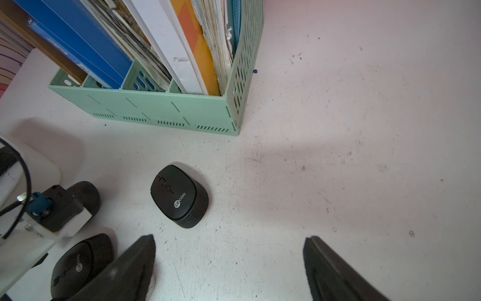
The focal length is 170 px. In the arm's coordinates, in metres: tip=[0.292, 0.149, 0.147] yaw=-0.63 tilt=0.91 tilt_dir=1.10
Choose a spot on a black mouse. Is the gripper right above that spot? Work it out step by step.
Black mouse: at (179, 196)
Where the gripper would land: (253, 239)
Error right in the image ≈ -0.097 m
Error up in the image ≈ 0.048 m
Image right, in the arm's axes = (cos(yaw), sin(yaw)) = (cos(-0.63), sin(-0.63)) = (0.808, -0.589)
Image up, in the arm's axes = (-sin(yaw), cos(yaw)) = (0.589, 0.808)
Move = error right × image right + error up × image up = -0.097 × (0.808, -0.589) + 0.048 × (0.589, 0.808) = (-0.050, 0.096) m
Goal = tip + move = (0.292, 0.149) + (-0.050, 0.096) = (0.242, 0.245) m
Length of the move = √((-0.050)² + 0.096²) = 0.108 m
Lined up (within 0.02 m)? 0.108 ≥ 0.02, so no
